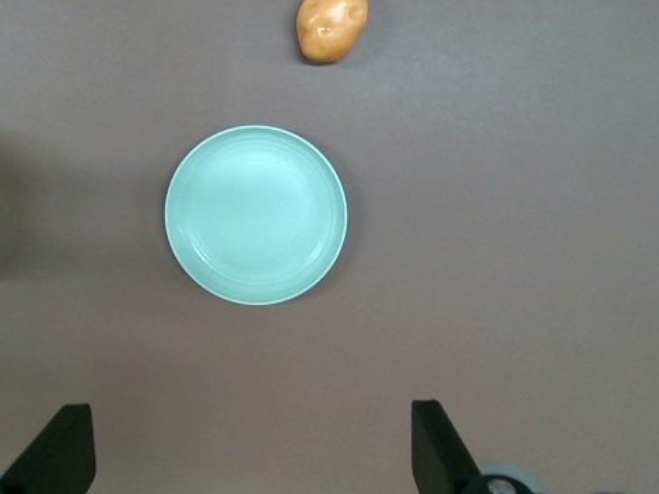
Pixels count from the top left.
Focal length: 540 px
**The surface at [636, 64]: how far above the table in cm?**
roughly 0.0 cm

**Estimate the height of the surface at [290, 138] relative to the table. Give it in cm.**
roughly 1.9 cm

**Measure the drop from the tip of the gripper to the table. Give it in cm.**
roughly 45.1 cm

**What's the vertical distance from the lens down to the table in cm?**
roughly 59.4 cm

